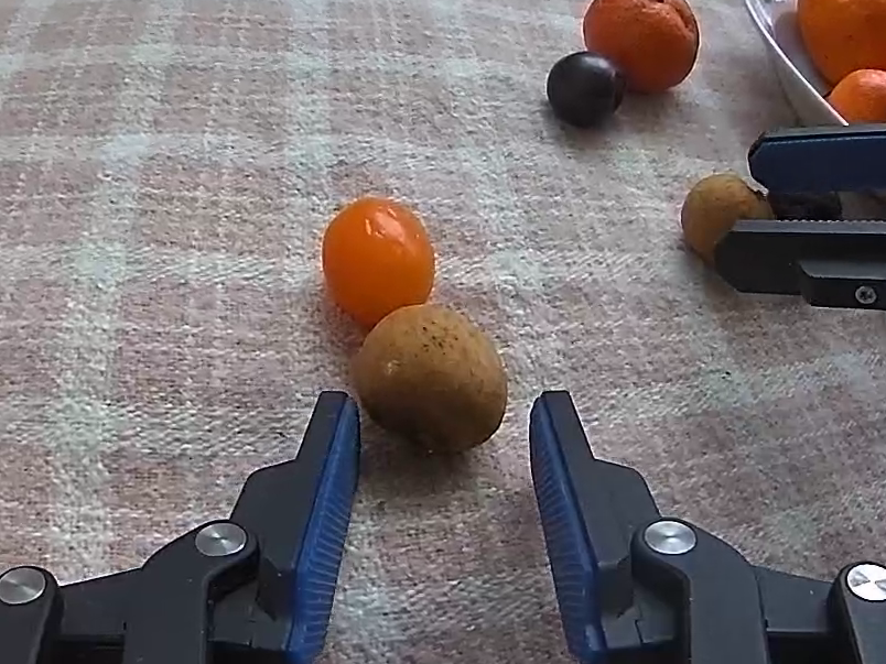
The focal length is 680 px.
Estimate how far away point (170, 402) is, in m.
0.123
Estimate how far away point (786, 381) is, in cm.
16.3
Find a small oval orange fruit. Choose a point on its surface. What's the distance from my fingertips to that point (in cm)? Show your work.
Where the fingertips would meet: at (444, 414), depth ≈ 13.1 cm
Small oval orange fruit: at (376, 243), depth ≈ 14.0 cm
Ahead = object depth - fingertip depth = 14.0 - 13.1 = 0.9 cm
Right of the fingertips ≈ -1.4 cm
Down from the fingertips ≈ -3.4 cm
Distance = sqrt(ahead^2 + right^2 + down^2) = sqrt(0.9^2 + (-1.4)^2 + (-3.4)^2) = 3.8 cm
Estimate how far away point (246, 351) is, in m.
0.135
